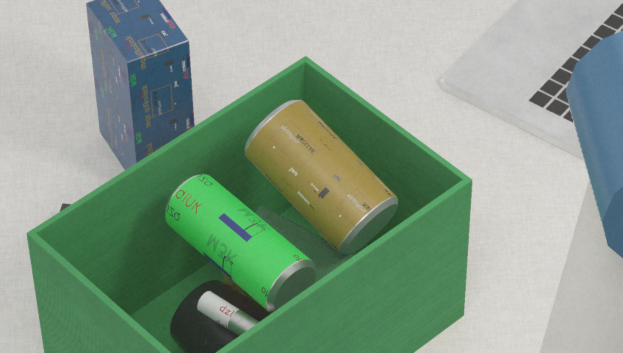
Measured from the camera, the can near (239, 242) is 1.80 metres away.
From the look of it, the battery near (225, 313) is 1.80 metres from the camera.
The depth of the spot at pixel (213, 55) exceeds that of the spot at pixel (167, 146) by 0.32 metres.
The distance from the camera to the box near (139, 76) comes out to 1.94 metres.
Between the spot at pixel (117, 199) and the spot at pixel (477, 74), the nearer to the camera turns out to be the spot at pixel (117, 199).
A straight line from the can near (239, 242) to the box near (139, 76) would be 0.22 metres long.
